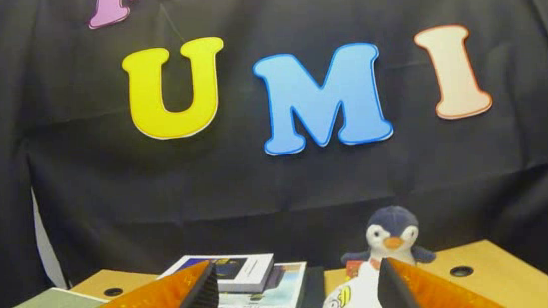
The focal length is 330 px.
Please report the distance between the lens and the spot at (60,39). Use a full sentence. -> The distance from the camera to the spot at (60,39) is 972 millimetres.
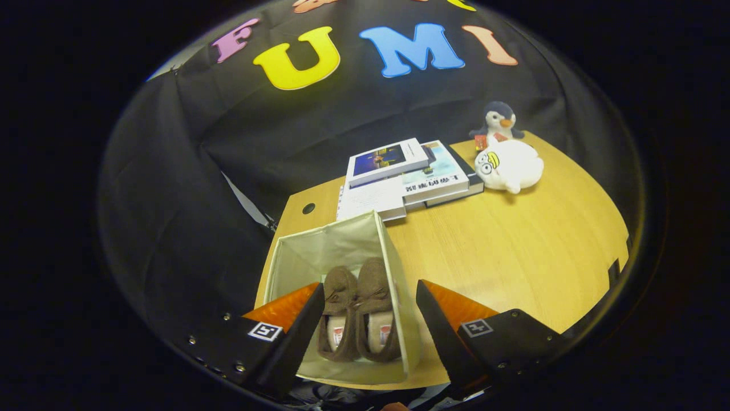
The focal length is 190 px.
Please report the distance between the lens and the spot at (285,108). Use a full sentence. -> The distance from the camera to the spot at (285,108) is 577 millimetres.
